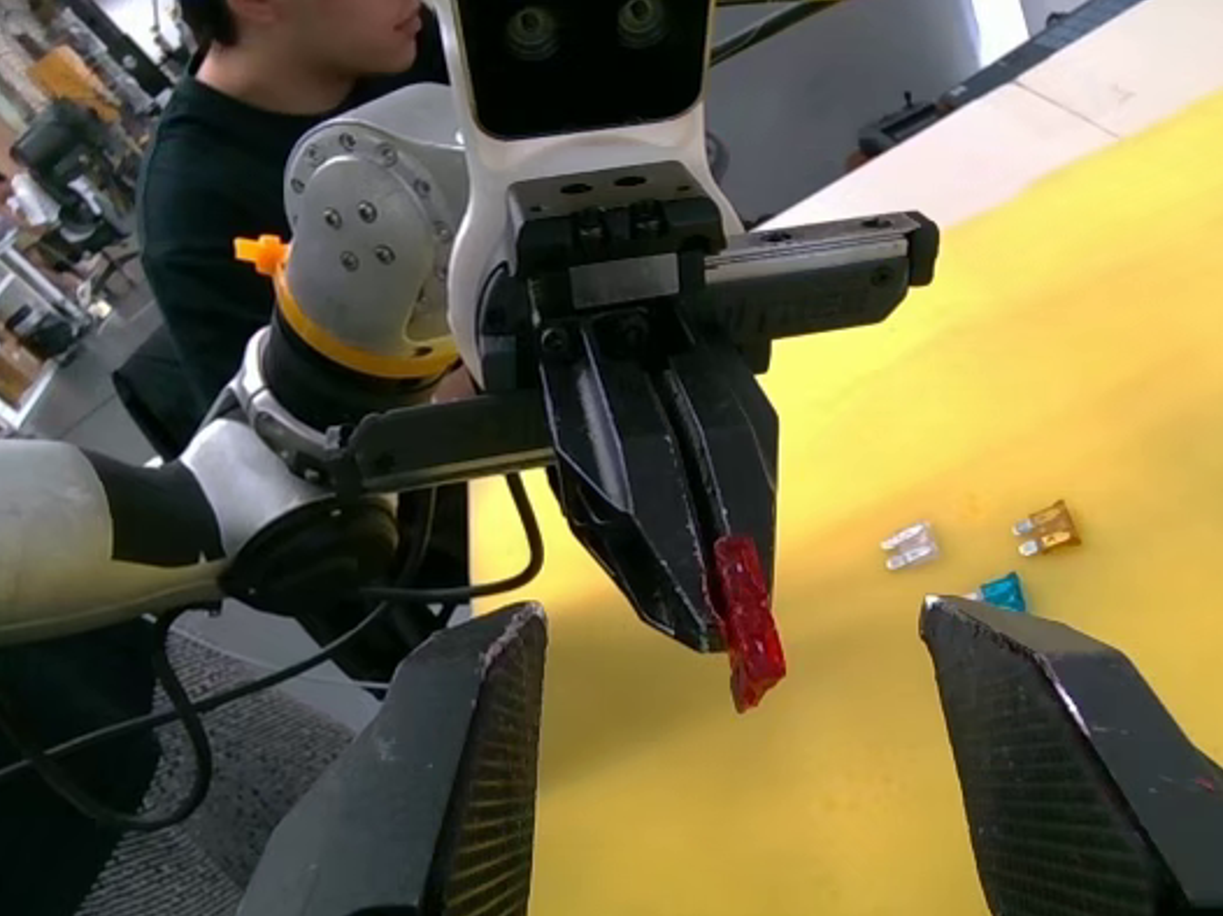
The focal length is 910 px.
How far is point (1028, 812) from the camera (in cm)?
7.6
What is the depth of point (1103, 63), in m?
0.53
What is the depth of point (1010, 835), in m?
0.08
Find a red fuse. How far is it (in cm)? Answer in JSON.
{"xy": [742, 621], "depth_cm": 11.8}
